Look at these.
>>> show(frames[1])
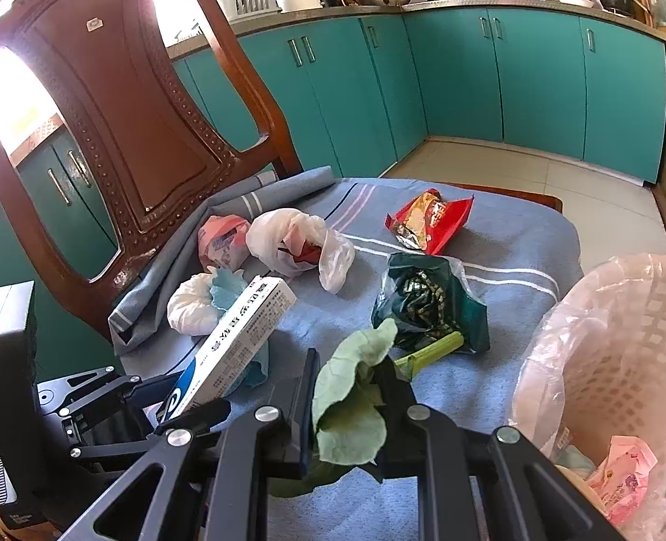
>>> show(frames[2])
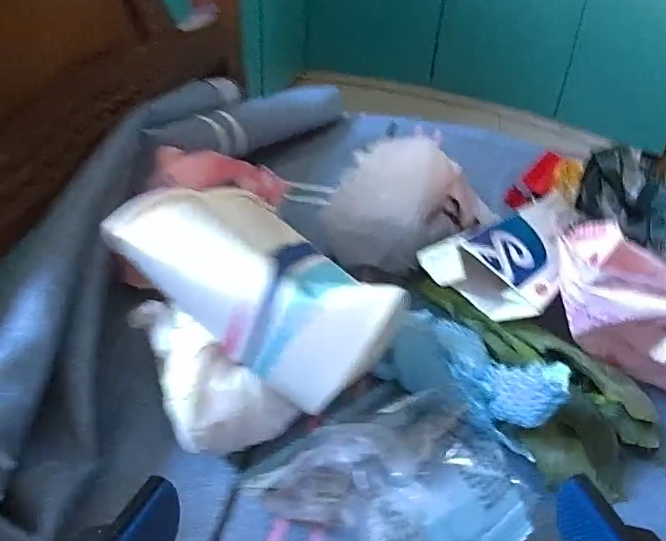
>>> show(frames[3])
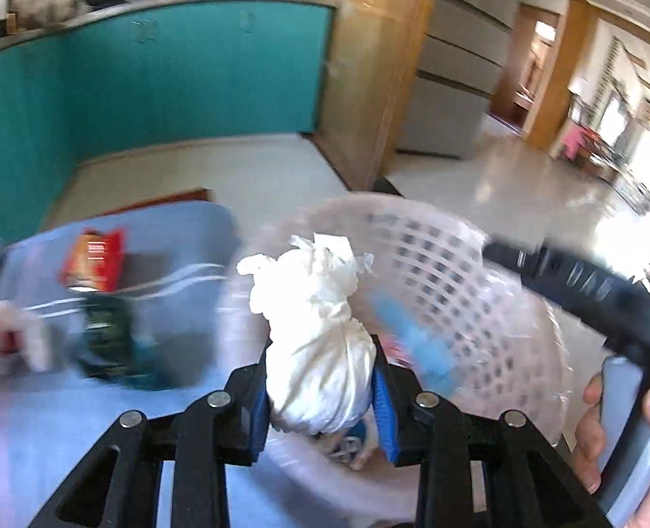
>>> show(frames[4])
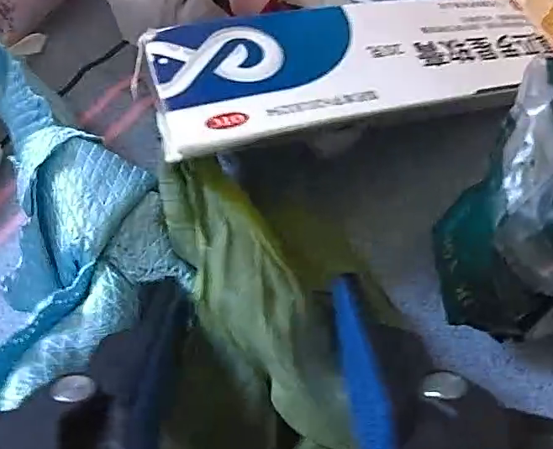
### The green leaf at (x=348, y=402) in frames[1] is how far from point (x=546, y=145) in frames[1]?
151.7 cm

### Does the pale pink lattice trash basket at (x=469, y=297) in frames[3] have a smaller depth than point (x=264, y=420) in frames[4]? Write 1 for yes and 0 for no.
0

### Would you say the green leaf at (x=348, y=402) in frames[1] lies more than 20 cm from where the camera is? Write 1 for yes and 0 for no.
0

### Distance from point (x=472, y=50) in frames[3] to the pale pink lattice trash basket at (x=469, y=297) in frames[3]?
161.9 cm

